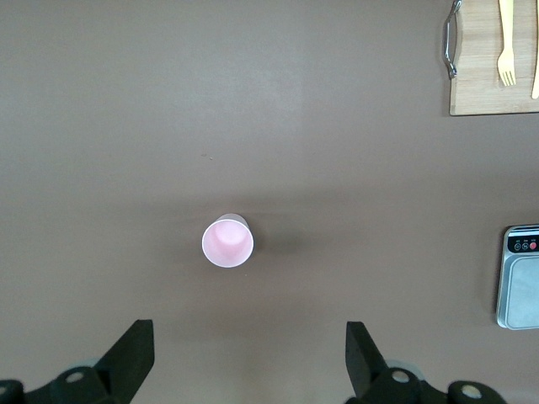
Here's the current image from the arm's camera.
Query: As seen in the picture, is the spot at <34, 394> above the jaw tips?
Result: no
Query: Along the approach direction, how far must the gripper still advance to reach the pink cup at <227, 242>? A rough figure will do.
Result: 0.40 meters
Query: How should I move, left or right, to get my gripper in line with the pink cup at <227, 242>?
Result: left
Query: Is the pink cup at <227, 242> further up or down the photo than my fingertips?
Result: up
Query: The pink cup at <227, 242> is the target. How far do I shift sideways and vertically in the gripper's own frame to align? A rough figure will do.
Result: left: 0.07 meters and down: 0.04 meters
